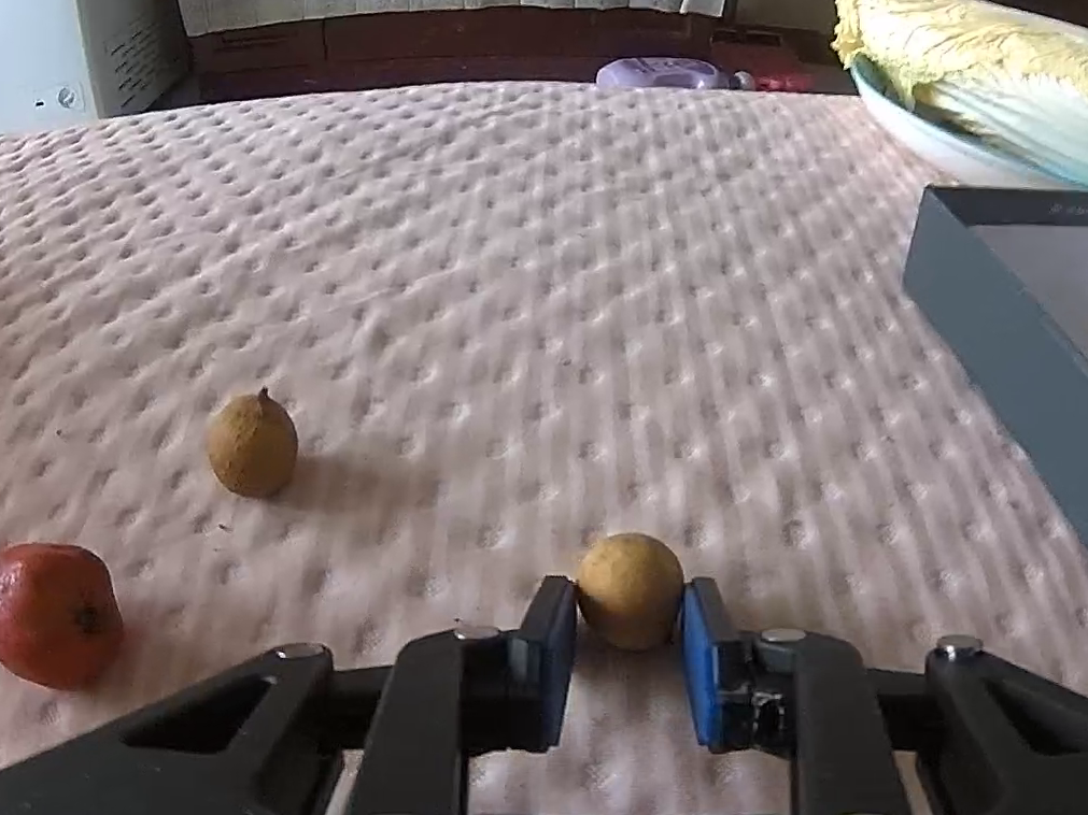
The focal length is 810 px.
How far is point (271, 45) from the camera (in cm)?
149.6
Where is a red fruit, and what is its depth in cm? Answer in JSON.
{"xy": [52, 615], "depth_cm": 13.5}
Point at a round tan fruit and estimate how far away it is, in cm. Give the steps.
Location: (630, 604)
Opposite edges: (614, 646), (640, 534)
Size in pixels = √((640 - 614)² + (646 - 534)²) = 115 px
Actual size ≈ 2.3 cm
Depth = focal length · actual size / size in pixels = 810 · 2.3 / 115 = 16.2 cm
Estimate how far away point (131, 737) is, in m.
0.072
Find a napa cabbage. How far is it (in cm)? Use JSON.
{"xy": [1004, 81], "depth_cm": 35.2}
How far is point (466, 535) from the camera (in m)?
0.192
